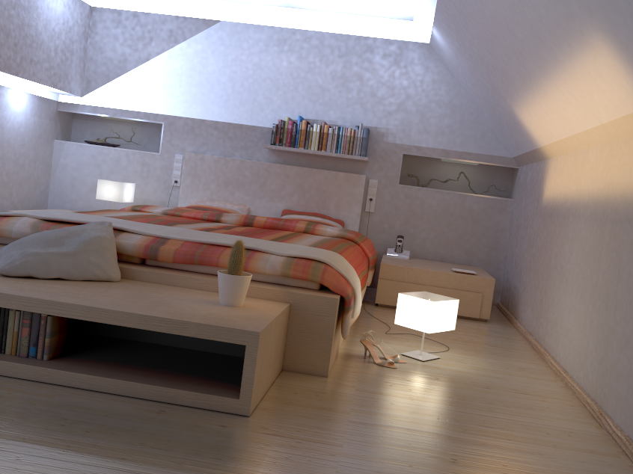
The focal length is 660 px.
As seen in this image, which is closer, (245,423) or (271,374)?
(245,423)

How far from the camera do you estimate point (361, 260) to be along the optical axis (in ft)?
13.7

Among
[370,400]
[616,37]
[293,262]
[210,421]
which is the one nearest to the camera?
[210,421]

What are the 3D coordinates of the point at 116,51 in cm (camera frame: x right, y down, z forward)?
(-183, -170, 613)

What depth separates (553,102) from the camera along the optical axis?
143 inches

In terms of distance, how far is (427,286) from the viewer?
16.2ft

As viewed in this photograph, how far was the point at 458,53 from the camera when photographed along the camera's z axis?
4989 mm

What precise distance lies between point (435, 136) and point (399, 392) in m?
3.39

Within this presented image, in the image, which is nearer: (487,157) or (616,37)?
(616,37)

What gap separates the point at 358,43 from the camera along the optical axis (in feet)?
19.2

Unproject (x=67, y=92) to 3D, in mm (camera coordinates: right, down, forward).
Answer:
(-2199, -1281, 5926)

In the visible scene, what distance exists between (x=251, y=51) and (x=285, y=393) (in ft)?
13.3

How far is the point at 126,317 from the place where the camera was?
238cm

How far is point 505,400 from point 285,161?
3534 mm

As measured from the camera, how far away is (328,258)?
3.22m

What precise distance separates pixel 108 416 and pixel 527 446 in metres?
1.47

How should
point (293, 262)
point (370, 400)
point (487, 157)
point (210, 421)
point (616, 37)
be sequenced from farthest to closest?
point (487, 157) > point (293, 262) > point (370, 400) > point (616, 37) > point (210, 421)

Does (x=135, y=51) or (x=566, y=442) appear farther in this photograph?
(x=135, y=51)

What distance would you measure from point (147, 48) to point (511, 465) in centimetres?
511

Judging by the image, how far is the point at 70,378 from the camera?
2.42 m

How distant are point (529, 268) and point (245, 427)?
10.0 ft

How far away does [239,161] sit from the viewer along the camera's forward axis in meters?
5.93

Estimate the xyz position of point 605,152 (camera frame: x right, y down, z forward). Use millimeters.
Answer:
(1440, -423, 3261)
